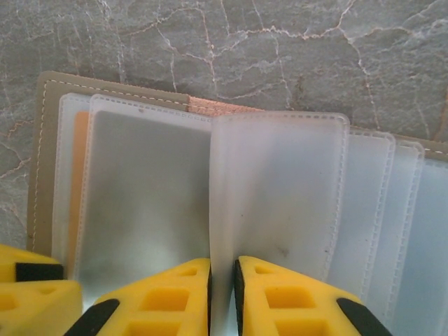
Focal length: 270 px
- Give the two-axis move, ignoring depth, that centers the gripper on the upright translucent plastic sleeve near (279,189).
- 1.6 cm to the right and 2.8 cm up
